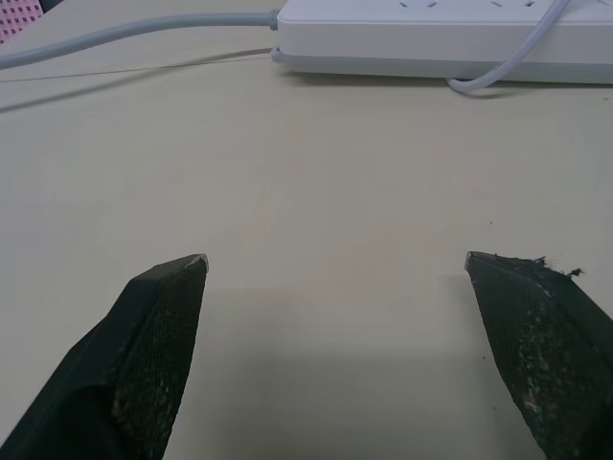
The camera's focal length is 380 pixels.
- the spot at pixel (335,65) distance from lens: 196 mm
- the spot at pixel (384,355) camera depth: 100 mm
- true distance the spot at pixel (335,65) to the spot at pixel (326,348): 151 mm
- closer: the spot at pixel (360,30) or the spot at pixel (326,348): the spot at pixel (326,348)
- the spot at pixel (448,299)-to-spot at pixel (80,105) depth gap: 114 mm
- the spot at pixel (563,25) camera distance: 159 mm
